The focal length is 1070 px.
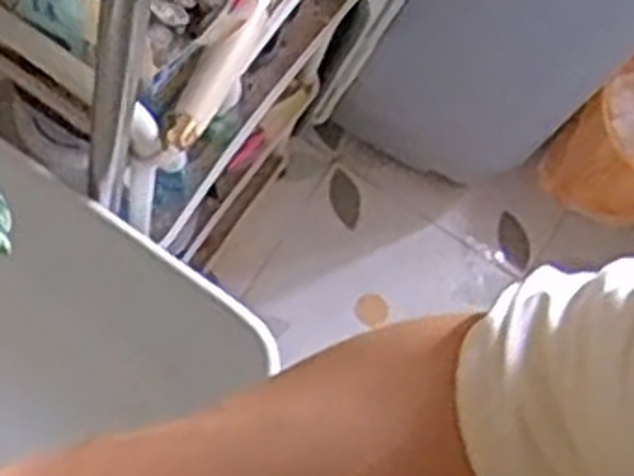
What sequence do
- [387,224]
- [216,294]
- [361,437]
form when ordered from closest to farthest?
[361,437] → [216,294] → [387,224]

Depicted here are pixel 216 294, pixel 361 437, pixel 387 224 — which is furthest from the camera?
pixel 387 224

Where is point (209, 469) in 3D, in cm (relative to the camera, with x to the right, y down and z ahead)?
(-3.5, 7.5, 34.6)

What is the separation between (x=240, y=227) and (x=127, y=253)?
685 millimetres

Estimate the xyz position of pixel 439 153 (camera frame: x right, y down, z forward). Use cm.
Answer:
(13.4, -9.5, 122.7)

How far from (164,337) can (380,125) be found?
666 millimetres

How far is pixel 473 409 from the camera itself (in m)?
0.34

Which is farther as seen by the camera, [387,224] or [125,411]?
[387,224]

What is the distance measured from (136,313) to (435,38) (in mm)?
545

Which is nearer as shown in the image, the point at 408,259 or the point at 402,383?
the point at 402,383

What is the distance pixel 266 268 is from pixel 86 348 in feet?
2.21

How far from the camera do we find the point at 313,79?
1.05 m

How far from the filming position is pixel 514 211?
1.28m

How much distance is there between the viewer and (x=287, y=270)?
1.29 metres

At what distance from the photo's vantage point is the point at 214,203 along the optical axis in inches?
40.76

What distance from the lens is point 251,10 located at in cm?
59.0

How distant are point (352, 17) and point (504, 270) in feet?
1.53

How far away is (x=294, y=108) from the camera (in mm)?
1053

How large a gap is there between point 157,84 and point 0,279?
15.5 cm

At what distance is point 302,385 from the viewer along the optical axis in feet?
1.18

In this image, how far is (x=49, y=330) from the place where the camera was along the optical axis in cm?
62.0

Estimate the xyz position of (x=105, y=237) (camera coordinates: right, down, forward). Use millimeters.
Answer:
(-120, 0, 595)

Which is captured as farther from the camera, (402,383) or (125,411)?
(125,411)
